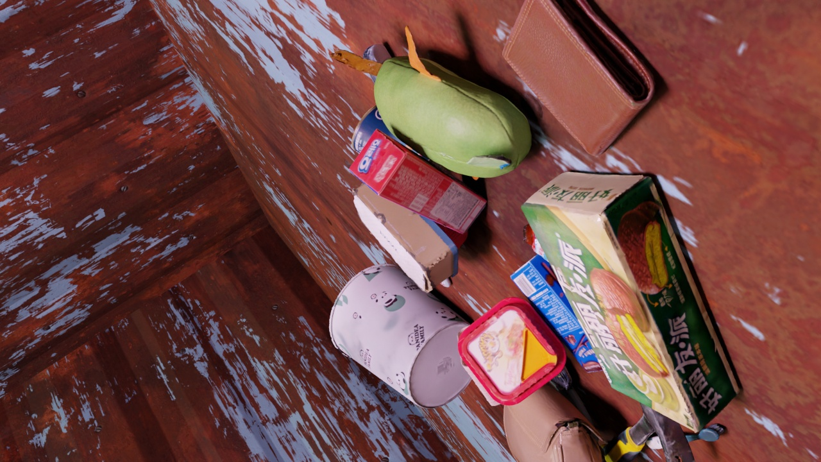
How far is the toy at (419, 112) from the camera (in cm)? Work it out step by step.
Opposite edges: (338, 50), (510, 171)
Physical size ≈ 22.3 cm
Apparent size = √((510 - 338)² + (171 - 50)²) = 210 px
Focal length ≈ 590 px
Depth = focal length × physical size / apparent size = 590 × 22.3 / 210 = 62.7 cm
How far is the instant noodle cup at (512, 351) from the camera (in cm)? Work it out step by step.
Opposite edges: (472, 378), (545, 322)
Physical size ≈ 12.6 cm
Apparent size = √((545 - 472)² + (378 - 322)²) = 92 px
Depth = focal length × physical size / apparent size = 590 × 12.6 / 92 = 80.8 cm
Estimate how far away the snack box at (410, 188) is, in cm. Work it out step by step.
Opposite edges: (360, 149), (472, 223)
Physical size ≈ 15.9 cm
Apparent size = √((472 - 360)² + (223 - 149)²) = 134 px
Depth = focal length × physical size / apparent size = 590 × 15.9 / 134 = 70.0 cm
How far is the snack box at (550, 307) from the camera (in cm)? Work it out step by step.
Opposite edges: (520, 267), (601, 369)
Physical size ≈ 16.1 cm
Apparent size = √((601 - 520)² + (369 - 267)²) = 130 px
Depth = focal length × physical size / apparent size = 590 × 16.1 / 130 = 73.1 cm
